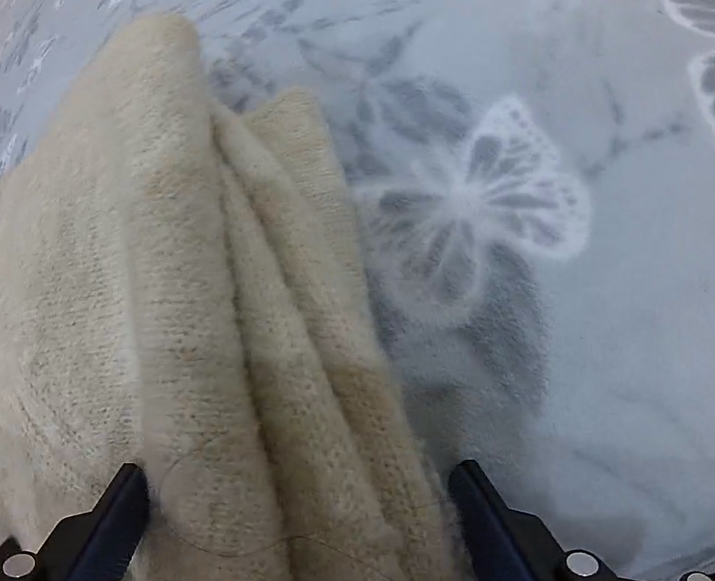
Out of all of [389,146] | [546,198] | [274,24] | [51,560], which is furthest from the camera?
[274,24]

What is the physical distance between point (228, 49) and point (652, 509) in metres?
0.228

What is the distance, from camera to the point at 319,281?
0.362 ft

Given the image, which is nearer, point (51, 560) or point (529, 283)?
point (51, 560)

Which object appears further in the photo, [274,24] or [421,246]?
[274,24]

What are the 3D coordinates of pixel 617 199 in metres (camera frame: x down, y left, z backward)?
(-0.026, -0.069, -0.107)

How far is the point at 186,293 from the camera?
0.096m

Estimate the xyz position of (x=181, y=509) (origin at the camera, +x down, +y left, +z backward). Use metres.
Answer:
(0.046, 0.037, -0.084)

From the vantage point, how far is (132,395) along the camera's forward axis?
0.329 feet

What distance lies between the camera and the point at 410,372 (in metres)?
0.120

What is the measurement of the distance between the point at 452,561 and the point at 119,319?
0.102m

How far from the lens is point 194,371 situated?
0.092 metres

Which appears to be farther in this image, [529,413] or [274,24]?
[274,24]

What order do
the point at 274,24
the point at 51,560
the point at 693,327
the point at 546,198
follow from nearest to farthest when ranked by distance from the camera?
the point at 51,560 < the point at 693,327 < the point at 546,198 < the point at 274,24

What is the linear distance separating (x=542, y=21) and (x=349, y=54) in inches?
2.76

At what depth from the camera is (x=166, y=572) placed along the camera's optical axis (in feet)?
0.267

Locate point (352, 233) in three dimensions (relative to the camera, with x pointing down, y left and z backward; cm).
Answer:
(-1.6, 0.1, -12.7)

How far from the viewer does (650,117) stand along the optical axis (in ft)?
0.351

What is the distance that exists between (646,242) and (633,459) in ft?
0.176

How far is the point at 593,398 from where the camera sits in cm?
10.0

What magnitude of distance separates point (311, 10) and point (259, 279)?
13.3 centimetres

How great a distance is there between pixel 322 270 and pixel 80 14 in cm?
38.6

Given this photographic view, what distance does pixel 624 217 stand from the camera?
0.347ft
